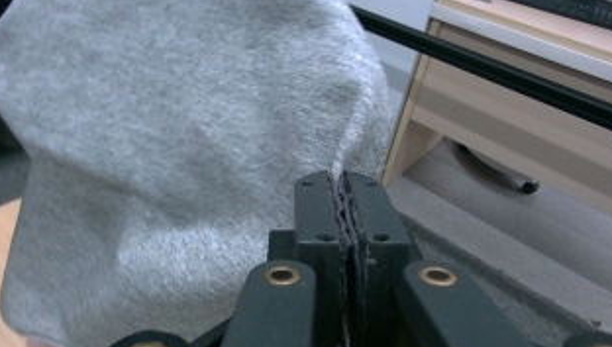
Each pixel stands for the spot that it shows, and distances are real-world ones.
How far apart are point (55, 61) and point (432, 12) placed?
1264 millimetres

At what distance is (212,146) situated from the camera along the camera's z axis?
0.533 feet

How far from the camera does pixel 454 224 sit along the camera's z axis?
156.3 centimetres

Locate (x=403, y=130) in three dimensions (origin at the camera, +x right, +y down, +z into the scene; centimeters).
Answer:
(34.6, -15.3, 152.9)

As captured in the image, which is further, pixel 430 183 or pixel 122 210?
pixel 430 183

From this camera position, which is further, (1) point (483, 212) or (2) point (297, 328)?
(1) point (483, 212)

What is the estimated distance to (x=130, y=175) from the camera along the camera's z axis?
174mm

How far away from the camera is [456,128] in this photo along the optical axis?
55.50 inches

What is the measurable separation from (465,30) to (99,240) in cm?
126.8

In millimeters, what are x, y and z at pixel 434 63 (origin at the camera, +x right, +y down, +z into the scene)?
(411, -352, 1375)

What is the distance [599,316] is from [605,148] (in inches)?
21.37

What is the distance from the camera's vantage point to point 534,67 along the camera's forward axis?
1.16m

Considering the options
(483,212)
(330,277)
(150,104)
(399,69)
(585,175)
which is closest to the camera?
(330,277)

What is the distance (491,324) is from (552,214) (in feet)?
6.17

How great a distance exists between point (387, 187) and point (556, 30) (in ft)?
2.55

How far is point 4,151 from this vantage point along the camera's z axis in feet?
5.00

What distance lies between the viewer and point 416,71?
140.3cm

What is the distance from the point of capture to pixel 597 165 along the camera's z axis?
3.870 ft

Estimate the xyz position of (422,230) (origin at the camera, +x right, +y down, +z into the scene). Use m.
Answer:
(0.414, 0.203, 1.516)

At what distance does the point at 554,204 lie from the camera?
1.74 metres

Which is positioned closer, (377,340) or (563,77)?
(377,340)

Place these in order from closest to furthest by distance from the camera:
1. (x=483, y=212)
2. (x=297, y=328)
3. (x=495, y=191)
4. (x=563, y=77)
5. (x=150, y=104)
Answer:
(x=297, y=328) < (x=150, y=104) < (x=563, y=77) < (x=483, y=212) < (x=495, y=191)
